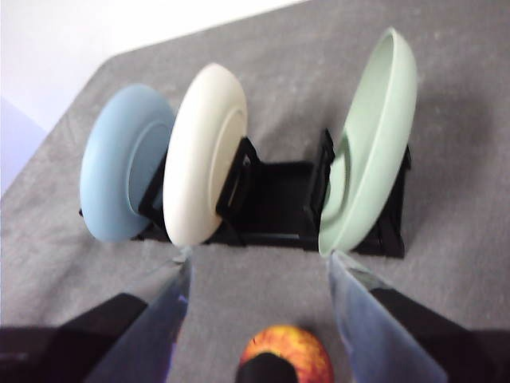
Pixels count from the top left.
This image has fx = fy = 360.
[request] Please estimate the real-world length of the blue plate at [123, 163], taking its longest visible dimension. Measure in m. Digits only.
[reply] 0.183
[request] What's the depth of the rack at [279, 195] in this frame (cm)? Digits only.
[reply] 45.0
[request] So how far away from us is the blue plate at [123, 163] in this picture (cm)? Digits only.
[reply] 38.8
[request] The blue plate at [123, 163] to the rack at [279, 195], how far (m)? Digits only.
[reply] 0.185
